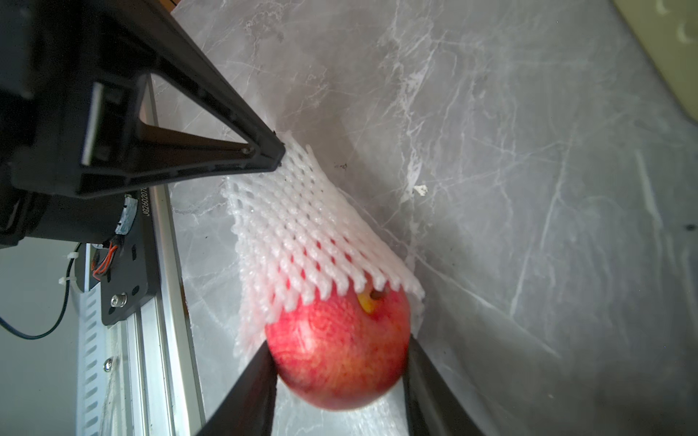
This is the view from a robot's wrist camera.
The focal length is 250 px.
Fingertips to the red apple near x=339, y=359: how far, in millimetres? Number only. 17
